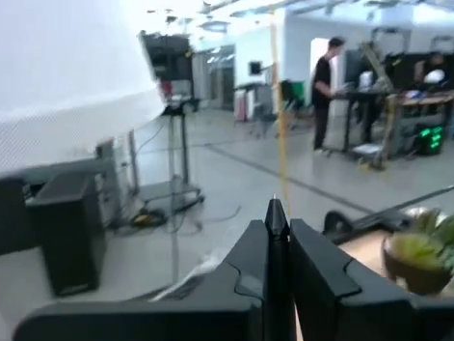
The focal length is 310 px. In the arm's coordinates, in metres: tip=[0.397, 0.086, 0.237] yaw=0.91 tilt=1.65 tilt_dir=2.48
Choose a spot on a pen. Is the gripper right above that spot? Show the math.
Pen: at (277, 213)
Spot straight below the gripper: (273, 230)
Offset right in the picture ≈ 0.000 m
Offset up in the picture ≈ -0.002 m
Picture right, in the arm's axes = (cos(yaw), sin(yaw)) = (cos(0.91), sin(0.91)) = (0.614, 0.790)
Picture up, in the arm's axes = (-sin(yaw), cos(yaw)) = (-0.790, 0.614)
Move = offset right * picture right + offset up * picture up = 0.000 * (0.614, 0.790) + (-0.002) * (-0.790, 0.614) = (0.002, -0.001) m
Target = tip + move = (0.397, 0.086) + (0.002, -0.001) = (0.399, 0.085) m
Length of the move = sqrt(0.002^2 + (-0.001)^2) = 0.002 m
Lined up (within 0.02 m)? 0.002 < 0.02, so yes
